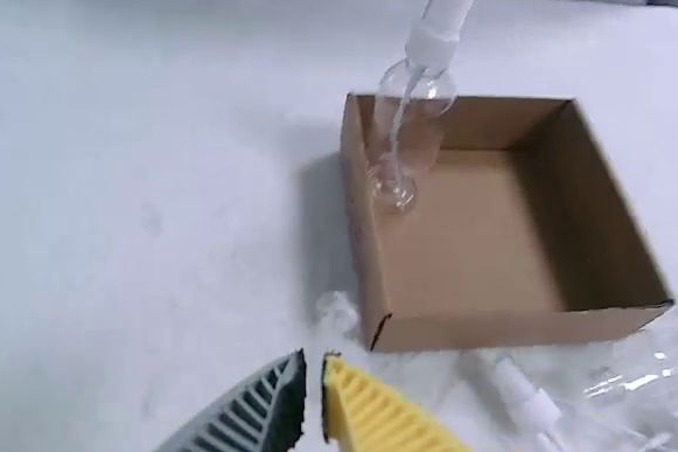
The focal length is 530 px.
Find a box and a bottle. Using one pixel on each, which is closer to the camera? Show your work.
Box: pixel (592, 195), depth ≈ 32.4 cm
Bottle: pixel (410, 119), depth ≈ 28.6 cm
Comparison: 28.6 < 32.4
Closer to the camera: bottle
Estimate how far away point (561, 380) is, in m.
0.295
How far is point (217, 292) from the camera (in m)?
0.299
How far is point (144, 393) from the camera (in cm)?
26.7
